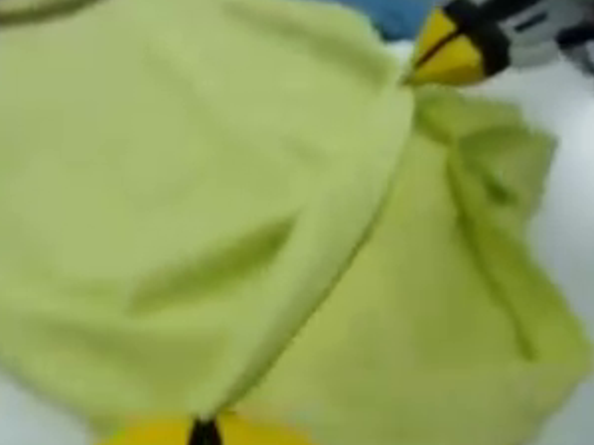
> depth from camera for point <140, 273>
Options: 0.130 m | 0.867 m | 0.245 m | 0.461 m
0.130 m
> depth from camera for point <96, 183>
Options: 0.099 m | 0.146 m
0.146 m
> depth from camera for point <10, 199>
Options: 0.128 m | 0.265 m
0.128 m
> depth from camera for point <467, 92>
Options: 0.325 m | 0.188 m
0.325 m
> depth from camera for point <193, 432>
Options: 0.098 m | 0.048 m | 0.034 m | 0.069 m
0.098 m
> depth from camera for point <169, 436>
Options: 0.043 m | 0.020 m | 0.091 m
0.091 m
